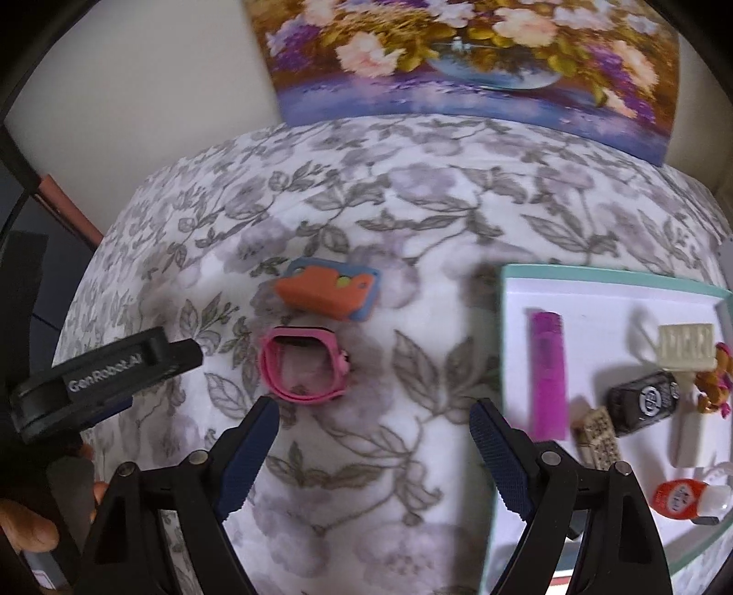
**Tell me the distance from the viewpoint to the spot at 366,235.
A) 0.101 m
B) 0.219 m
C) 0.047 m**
B

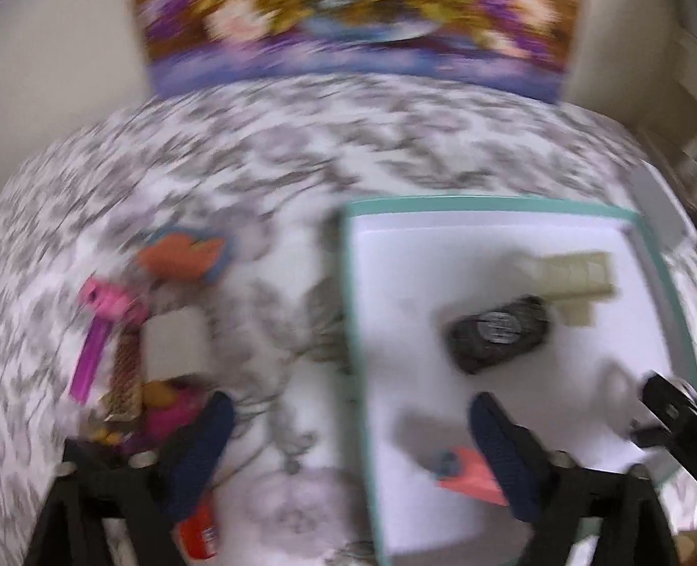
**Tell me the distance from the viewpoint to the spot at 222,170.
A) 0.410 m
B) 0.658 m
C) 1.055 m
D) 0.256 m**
D

